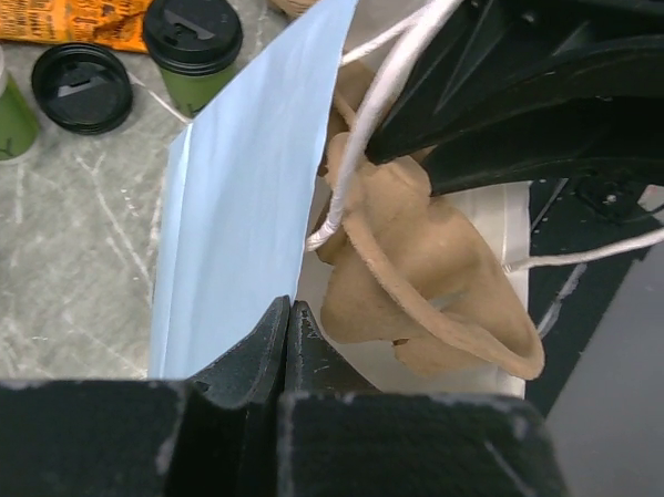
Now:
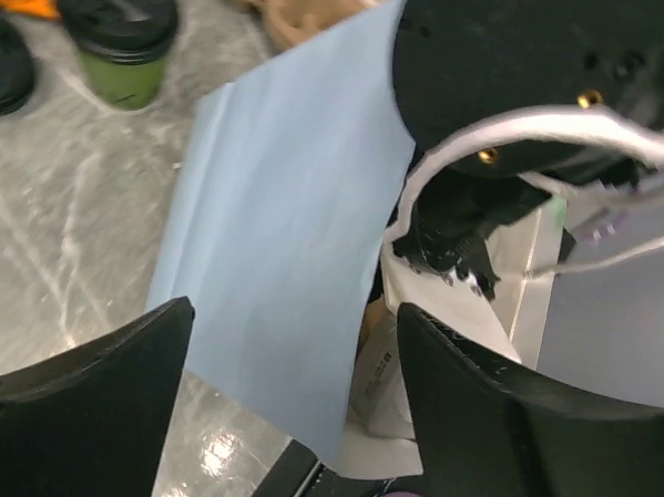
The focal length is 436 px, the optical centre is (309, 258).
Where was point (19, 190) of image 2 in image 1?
[118, 191]
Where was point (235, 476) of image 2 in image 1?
hidden
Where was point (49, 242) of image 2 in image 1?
[140, 232]
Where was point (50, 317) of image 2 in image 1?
[141, 293]
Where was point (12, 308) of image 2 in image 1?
[111, 286]
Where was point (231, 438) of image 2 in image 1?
hidden
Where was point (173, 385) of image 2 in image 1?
on the gripper
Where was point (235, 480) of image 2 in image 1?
hidden
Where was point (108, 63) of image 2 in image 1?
[184, 76]
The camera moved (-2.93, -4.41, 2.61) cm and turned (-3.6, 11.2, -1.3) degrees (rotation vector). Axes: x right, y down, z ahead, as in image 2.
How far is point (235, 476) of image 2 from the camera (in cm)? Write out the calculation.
In image 1: hidden, so can't triangulate
Depth by eye ~ 37.8 cm
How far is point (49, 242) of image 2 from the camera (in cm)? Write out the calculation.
In image 1: (140, 232)
Lens distortion: small
Without the rotation = (140, 232) rotated by (3.6, -11.2, 1.3) degrees = (32, 195)
Shift in y = 195 - 242 = -47 px
Pixels from centre = 195 - 258 = -63 px
Depth = (focal length * move down - pixels from centre * move ahead) / shift = (436 * (-4.41) - (-63) * 2.61) / (-47) = (-1922.76 - (-164.43)) / (-47) = -1758.33 / (-47) = 37.4 cm
